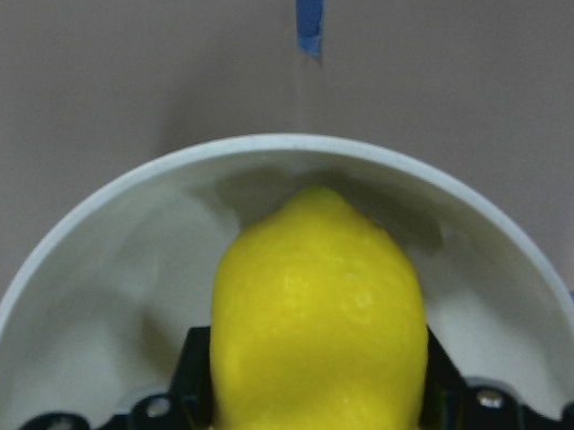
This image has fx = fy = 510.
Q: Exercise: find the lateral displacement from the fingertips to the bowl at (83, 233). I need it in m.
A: 0.058 meters left.
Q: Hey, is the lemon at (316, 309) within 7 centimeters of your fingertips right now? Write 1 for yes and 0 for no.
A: 1
